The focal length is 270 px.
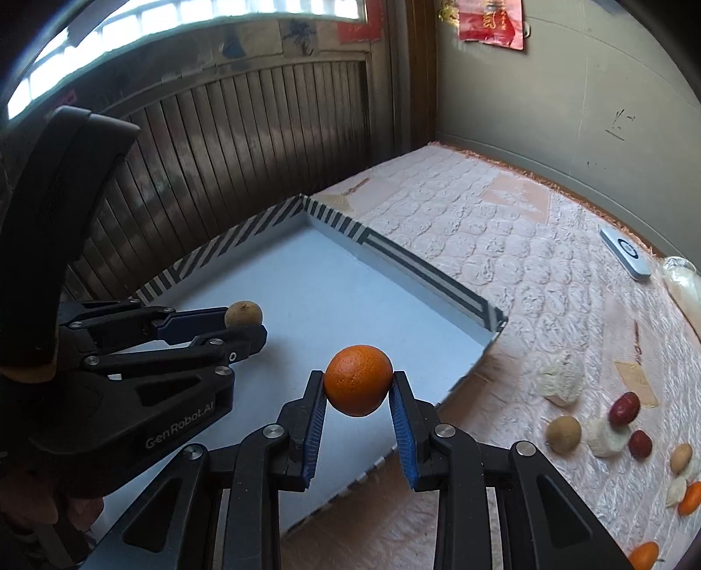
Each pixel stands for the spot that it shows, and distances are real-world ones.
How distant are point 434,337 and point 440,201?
0.204m

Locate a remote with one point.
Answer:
[625,252]

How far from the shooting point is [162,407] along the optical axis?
63mm

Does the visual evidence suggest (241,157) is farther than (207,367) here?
Yes

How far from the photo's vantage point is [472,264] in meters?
0.224

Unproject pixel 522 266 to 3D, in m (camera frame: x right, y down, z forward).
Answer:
(0.166, -0.044, 0.222)

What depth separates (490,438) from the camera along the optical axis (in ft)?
0.431

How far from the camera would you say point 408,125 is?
1.755 feet

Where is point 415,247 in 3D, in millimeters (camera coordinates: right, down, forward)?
(60, -60, 244)

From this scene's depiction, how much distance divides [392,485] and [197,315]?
147mm

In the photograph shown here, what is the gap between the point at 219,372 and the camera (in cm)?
9.5

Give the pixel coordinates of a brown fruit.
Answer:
(563, 433)

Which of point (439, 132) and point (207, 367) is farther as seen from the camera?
point (439, 132)

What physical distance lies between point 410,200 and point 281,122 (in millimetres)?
252

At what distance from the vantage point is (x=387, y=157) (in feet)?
1.889

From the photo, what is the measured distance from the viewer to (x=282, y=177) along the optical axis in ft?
1.347

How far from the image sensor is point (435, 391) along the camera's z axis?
0.501 feet

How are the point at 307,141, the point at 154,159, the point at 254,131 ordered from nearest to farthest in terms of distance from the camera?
the point at 154,159
the point at 254,131
the point at 307,141

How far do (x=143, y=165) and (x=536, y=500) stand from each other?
0.420 m
